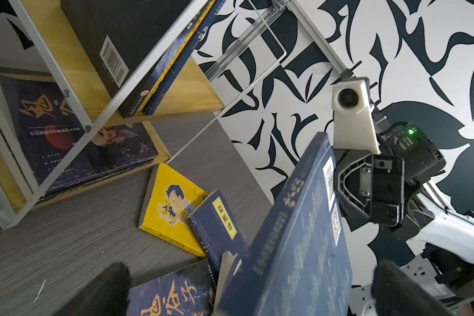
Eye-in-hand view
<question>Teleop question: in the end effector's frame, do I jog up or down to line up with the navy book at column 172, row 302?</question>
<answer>Down.</answer>
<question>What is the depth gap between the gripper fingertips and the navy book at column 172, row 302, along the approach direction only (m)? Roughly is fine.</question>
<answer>0.18 m.</answer>
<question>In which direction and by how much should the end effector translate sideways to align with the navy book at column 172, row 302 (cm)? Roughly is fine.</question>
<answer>12 cm left.</answer>
